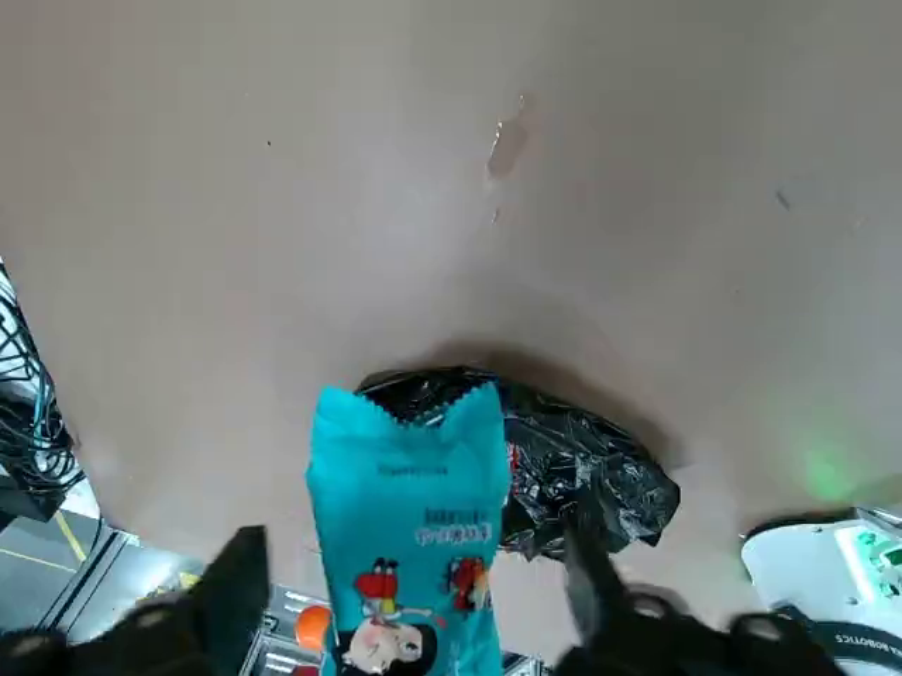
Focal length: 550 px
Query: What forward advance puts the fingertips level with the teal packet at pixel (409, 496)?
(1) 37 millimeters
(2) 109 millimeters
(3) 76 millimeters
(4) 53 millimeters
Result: (4)
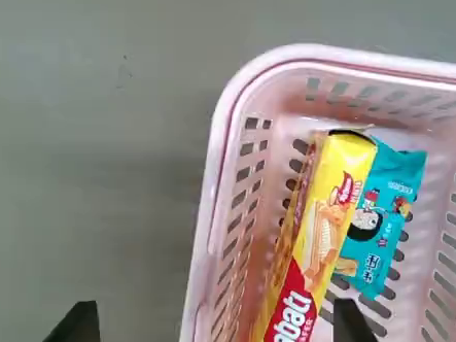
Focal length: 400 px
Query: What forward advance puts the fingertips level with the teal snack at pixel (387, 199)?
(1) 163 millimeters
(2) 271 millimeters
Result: (1)
